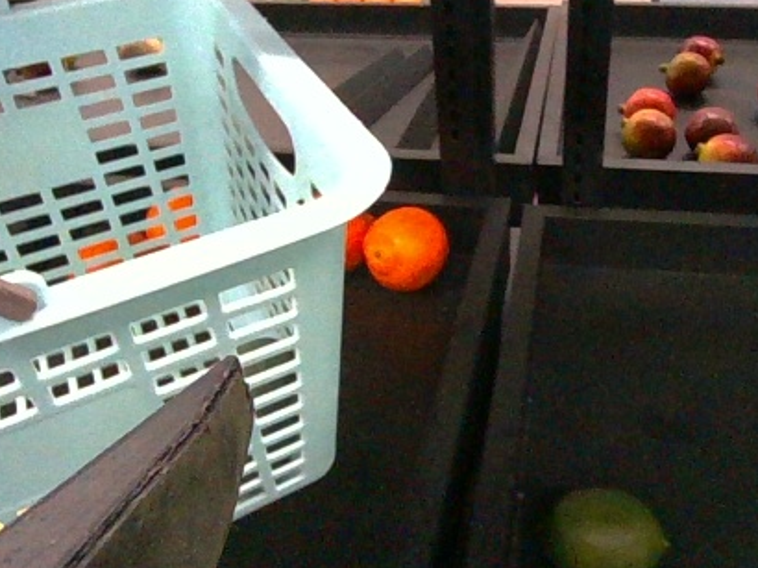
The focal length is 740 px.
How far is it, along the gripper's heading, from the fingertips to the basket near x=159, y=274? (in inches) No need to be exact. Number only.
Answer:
5
